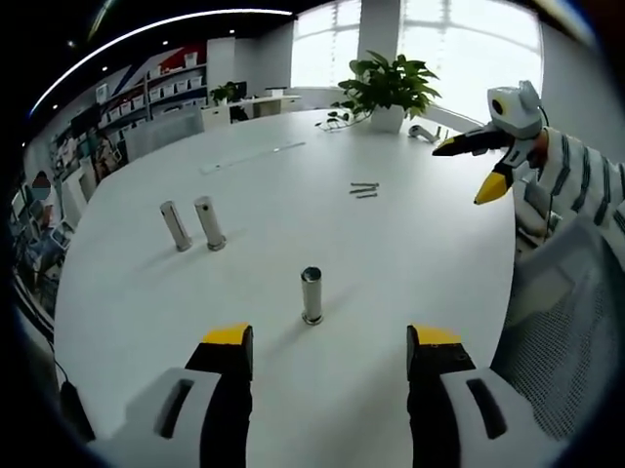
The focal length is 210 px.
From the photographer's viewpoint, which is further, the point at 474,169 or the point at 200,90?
the point at 200,90

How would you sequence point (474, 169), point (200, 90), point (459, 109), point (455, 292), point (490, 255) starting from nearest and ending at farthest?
1. point (455, 292)
2. point (490, 255)
3. point (474, 169)
4. point (459, 109)
5. point (200, 90)

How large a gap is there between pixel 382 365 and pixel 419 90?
0.827 meters

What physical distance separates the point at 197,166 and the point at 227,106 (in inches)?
97.37

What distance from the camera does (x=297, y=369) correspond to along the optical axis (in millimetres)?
138

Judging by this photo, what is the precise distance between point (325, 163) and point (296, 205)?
0.177 metres

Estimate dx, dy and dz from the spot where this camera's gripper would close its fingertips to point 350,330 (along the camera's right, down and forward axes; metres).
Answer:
(0.017, 0.021, 0.051)

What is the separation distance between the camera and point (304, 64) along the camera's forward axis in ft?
9.117

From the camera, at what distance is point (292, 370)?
0.136m

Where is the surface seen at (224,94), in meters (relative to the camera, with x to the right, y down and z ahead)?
(-1.507, -2.126, 2.212)

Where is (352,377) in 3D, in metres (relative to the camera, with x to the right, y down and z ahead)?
(0.020, 0.109, 0.134)

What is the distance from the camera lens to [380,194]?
33.9 centimetres

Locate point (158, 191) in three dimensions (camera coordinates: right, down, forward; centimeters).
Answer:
(-37.2, -10.4, 33.8)

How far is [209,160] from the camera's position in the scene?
453mm

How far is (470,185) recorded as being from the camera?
0.426 meters

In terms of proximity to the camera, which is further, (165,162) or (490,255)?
(165,162)

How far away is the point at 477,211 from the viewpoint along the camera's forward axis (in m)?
0.333

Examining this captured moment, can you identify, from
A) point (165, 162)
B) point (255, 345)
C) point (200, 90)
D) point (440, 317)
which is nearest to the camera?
point (255, 345)

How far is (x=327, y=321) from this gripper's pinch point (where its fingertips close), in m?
0.058

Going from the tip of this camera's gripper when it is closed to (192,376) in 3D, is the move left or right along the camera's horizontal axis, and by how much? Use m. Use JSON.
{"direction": "left", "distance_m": 0.051}

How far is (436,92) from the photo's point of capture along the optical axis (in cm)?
54.0

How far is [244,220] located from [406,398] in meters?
0.278

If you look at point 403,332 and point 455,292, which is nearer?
point 403,332

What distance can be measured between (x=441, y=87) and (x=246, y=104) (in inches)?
139.06

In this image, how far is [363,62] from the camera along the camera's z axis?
578 mm

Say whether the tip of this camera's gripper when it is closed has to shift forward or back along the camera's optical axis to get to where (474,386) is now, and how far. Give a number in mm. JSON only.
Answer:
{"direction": "back", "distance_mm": 71}

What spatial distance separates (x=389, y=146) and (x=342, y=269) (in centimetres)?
50.9
